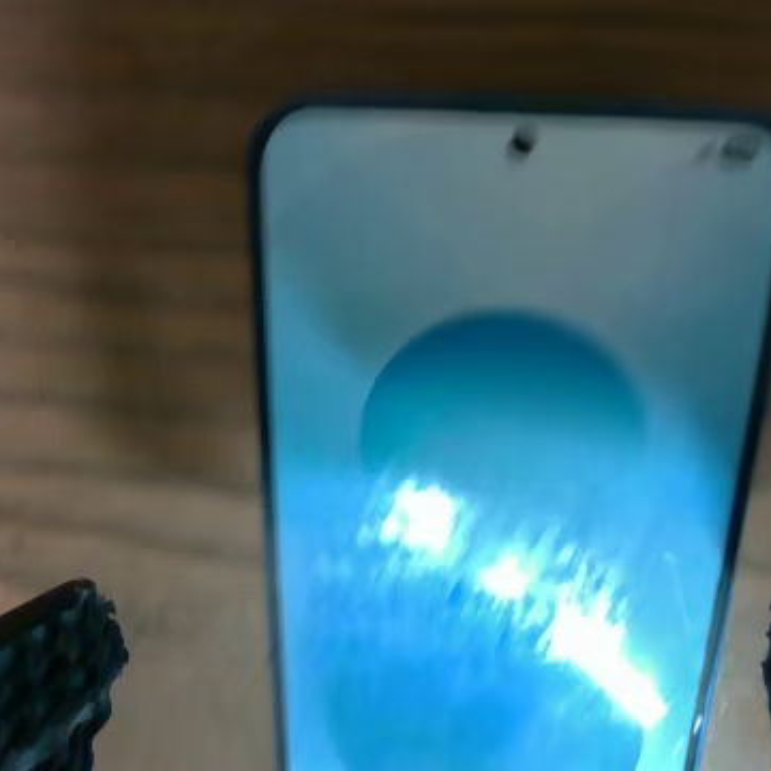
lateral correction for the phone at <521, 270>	right
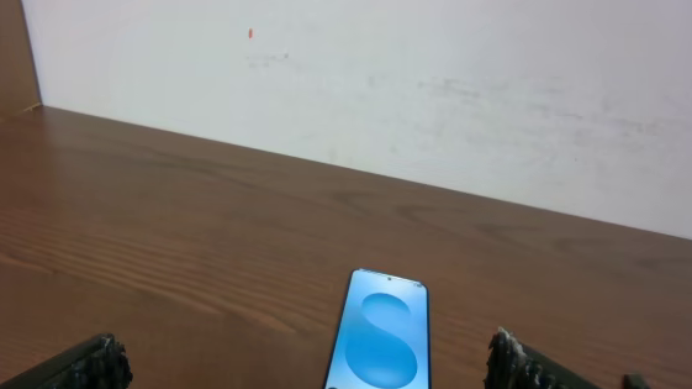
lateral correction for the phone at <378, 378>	right
